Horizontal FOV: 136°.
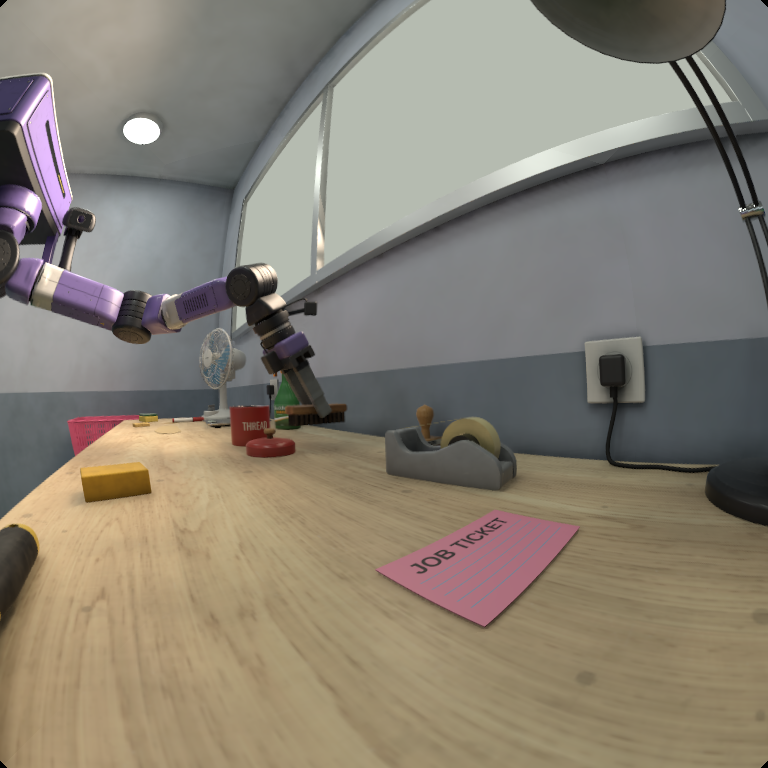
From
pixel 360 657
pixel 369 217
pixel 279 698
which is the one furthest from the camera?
pixel 369 217

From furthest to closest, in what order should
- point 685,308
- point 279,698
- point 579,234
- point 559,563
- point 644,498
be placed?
1. point 579,234
2. point 685,308
3. point 644,498
4. point 559,563
5. point 279,698

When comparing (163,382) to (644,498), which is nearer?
(644,498)

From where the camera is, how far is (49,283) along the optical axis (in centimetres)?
37.8

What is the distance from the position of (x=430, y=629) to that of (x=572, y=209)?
527 mm

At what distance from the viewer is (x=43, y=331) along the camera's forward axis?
134.8 centimetres

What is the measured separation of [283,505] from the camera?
280 mm

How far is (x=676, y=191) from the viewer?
9.86 inches

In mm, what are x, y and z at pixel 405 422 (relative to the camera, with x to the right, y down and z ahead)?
(45, 81, 674)

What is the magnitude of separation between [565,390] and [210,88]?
90.09 inches

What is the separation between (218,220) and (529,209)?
2.643 meters

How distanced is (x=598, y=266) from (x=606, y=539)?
36.6cm

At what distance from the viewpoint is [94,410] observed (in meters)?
1.625

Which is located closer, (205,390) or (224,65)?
(224,65)

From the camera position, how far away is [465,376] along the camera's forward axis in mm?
555

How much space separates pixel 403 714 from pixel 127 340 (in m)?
0.815

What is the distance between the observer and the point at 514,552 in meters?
0.171

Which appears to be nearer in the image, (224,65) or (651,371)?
(651,371)

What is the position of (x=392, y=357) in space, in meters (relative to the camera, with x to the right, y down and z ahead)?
(0.019, -0.058, 0.705)

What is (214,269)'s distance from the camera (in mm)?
2232

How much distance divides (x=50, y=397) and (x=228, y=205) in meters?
2.090

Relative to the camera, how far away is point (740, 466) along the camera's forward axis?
0.542ft

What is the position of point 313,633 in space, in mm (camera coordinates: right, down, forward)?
(-31, 109, 110)
